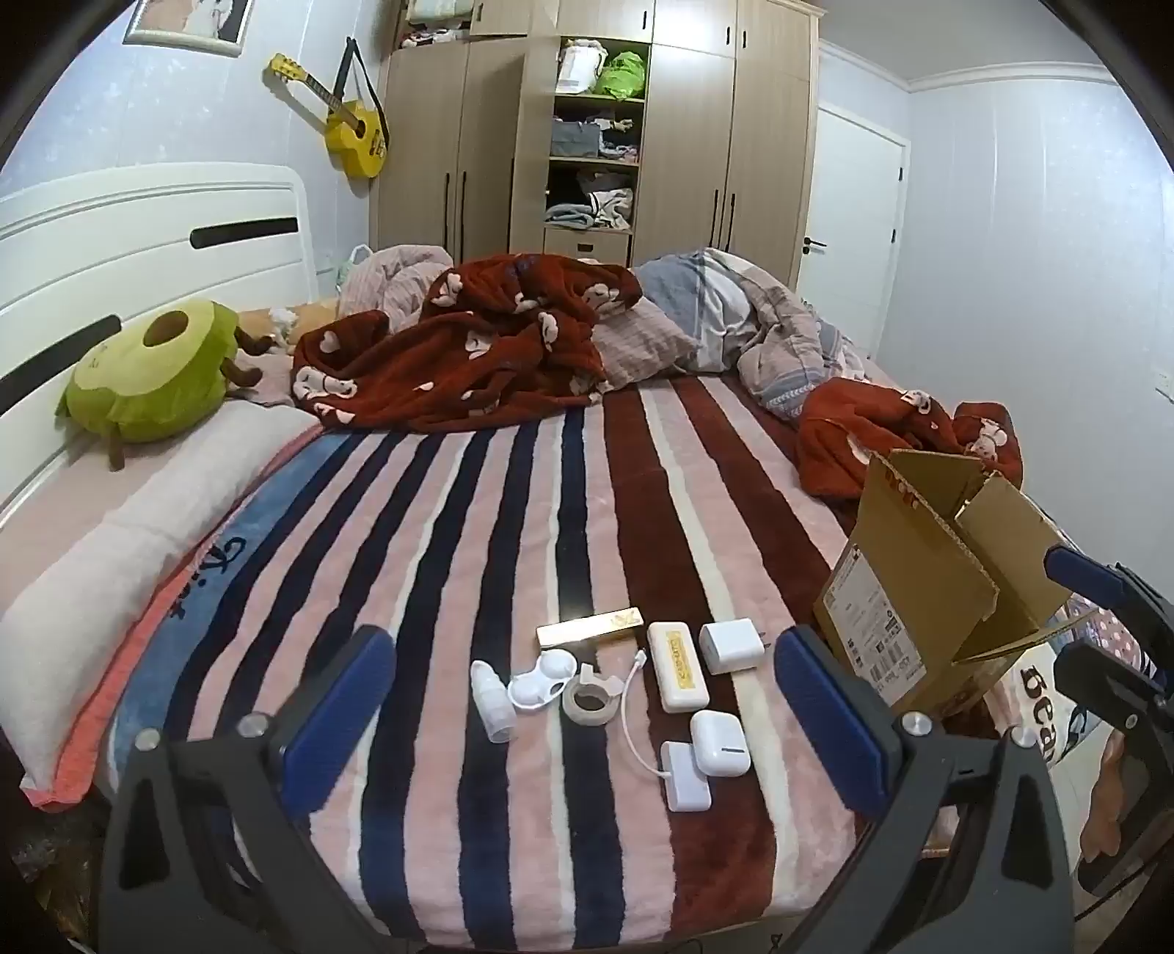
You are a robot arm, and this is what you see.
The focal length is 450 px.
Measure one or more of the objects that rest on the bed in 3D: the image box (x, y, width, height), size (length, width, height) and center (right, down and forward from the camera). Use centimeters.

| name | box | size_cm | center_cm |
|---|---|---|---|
| small white bottle | [470, 660, 47, 83] | [6.3, 2.4, 1.8] | [-6.9, 16.3, 29.3] |
| white square device | [699, 619, 66, 55] | [4.8, 3.7, 2.4] | [11.9, 14.3, 34.1] |

